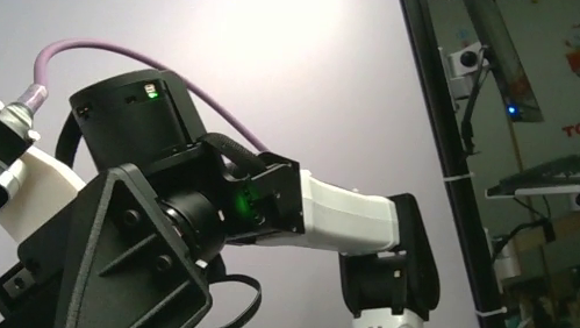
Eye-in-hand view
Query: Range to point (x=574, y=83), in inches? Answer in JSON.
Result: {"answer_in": 101.5}
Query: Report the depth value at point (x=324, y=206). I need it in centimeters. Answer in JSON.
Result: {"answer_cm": 41.8}
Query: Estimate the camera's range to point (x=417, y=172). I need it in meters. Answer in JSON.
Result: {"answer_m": 0.768}
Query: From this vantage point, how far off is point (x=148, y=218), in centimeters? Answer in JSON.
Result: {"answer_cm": 19.3}
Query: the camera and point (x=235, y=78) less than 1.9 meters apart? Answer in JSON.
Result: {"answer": true}
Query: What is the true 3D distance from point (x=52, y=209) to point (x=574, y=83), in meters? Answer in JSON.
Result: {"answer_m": 2.832}
